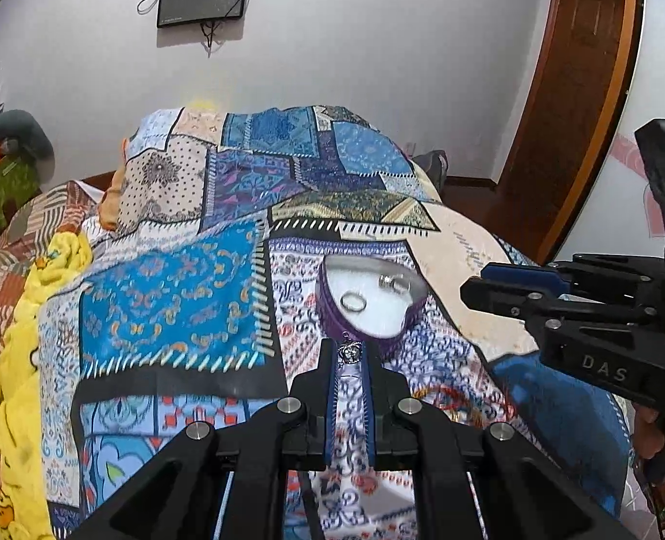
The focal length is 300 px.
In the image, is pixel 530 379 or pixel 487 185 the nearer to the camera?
pixel 530 379

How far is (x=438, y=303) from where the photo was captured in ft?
0.980

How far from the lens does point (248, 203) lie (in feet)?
1.595

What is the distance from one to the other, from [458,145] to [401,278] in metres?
1.935

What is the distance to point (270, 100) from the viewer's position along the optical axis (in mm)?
1302

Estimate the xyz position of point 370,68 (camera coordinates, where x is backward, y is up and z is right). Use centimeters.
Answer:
(-130.9, 106.8, 18.7)

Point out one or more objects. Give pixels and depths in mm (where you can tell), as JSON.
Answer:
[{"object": "stone", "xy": [392, 282], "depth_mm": 277}, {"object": "small silver pendant", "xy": [349, 353]}, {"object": "purple heart-shaped jewelry box", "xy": [331, 322], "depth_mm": 232}, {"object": "patchwork bedspread", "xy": [172, 271], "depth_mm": 281}, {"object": "wooden door", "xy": [568, 97], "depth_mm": 1178}, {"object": "yellow blanket", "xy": [22, 349]}]

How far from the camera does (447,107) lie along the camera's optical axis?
157.2cm

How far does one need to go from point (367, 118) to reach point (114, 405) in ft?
5.576

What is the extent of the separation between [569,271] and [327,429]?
0.160 meters

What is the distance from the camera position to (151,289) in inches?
10.20

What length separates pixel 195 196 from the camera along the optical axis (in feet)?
1.769

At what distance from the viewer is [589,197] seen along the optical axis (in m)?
0.846

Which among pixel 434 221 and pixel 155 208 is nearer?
pixel 434 221

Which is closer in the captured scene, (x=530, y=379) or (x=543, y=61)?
(x=530, y=379)

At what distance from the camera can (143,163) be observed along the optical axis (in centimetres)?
52.7

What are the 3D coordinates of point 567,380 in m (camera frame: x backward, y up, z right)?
(-0.196, -0.103, 0.216)

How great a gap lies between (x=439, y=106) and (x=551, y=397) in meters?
1.836
